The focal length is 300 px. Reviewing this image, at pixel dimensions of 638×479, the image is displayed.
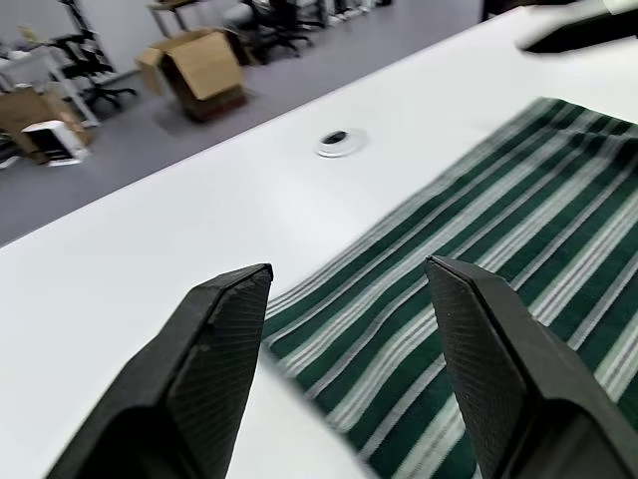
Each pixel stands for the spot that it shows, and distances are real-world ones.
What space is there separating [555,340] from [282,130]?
410 mm

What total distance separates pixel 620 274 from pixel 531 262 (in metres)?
0.049

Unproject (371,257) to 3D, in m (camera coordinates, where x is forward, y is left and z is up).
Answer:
(0.234, -0.032, -0.001)

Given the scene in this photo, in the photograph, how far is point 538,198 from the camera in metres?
0.249

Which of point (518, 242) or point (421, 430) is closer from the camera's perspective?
point (421, 430)

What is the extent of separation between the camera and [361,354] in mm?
185

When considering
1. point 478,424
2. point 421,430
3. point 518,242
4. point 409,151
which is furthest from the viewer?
point 409,151

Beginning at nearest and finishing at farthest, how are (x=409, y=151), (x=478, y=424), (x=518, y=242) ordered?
(x=478, y=424)
(x=518, y=242)
(x=409, y=151)

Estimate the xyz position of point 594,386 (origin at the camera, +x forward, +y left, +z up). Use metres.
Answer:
(0.050, -0.044, -0.022)

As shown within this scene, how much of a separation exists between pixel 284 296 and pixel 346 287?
4.6cm

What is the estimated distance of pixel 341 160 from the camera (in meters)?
0.336

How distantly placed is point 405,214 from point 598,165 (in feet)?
0.571

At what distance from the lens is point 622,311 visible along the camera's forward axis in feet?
0.576

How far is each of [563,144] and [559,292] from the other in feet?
0.591

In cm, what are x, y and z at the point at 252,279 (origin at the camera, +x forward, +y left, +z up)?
(8.6, 2.2, -0.7)

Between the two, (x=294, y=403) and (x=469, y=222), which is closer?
(x=294, y=403)

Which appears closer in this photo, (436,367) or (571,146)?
(436,367)

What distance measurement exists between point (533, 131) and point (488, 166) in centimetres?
7.5

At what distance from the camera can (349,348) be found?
189mm

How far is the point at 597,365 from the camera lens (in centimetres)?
15.9

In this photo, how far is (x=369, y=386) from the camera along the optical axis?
6.75 inches

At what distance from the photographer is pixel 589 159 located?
0.269m

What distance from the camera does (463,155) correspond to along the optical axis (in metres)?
0.306
